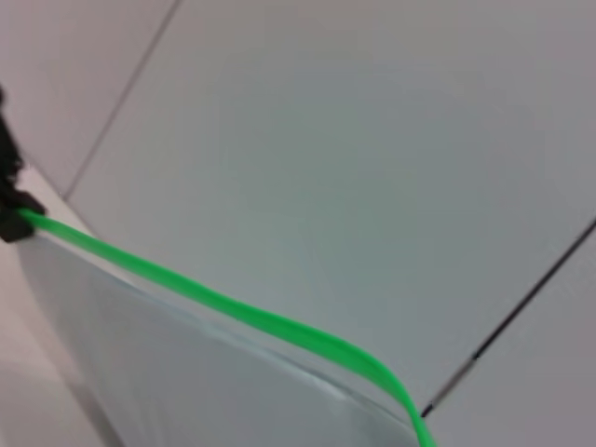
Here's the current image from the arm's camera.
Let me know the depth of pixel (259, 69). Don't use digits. Fifty-one centimetres.
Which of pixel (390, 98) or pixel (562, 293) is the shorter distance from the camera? Pixel (562, 293).
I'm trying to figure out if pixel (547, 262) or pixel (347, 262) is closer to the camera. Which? Pixel (547, 262).
